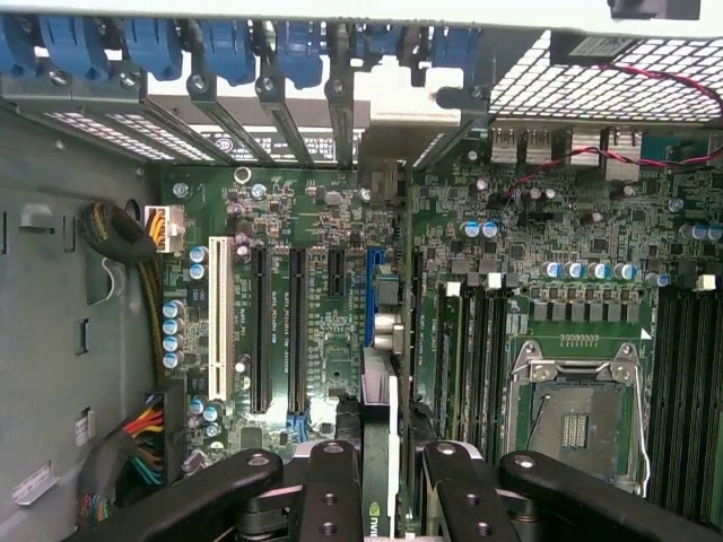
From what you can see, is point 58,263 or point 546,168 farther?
point 546,168

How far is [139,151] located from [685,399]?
0.316m

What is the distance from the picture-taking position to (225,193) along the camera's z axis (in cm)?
23.8

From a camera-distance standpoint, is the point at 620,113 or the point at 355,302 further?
the point at 355,302

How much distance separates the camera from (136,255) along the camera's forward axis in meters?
0.187

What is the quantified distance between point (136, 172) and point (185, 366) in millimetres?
105

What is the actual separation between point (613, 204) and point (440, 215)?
96 mm

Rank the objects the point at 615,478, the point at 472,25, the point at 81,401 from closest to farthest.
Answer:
the point at 472,25, the point at 81,401, the point at 615,478

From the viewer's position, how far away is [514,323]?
0.246 m

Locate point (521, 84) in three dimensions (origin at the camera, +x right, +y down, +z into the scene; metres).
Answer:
(0.058, -0.069, 0.158)

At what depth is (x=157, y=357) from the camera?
0.783 feet

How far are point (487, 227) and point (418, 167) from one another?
1.88 inches

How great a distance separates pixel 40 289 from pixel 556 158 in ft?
0.780

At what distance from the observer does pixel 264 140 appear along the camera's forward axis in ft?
0.605

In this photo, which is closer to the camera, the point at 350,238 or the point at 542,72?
the point at 542,72

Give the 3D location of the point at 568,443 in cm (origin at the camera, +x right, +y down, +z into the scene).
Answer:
(11.8, 9.5, 25.0)

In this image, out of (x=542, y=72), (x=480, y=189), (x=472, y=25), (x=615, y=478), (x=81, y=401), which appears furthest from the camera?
(x=615, y=478)

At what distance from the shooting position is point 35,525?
157 millimetres

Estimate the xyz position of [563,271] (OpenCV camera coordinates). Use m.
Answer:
(0.111, -0.003, 0.243)

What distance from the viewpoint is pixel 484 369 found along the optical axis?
246mm

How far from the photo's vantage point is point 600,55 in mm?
107

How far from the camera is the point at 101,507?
0.178m

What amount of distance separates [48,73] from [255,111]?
59 millimetres
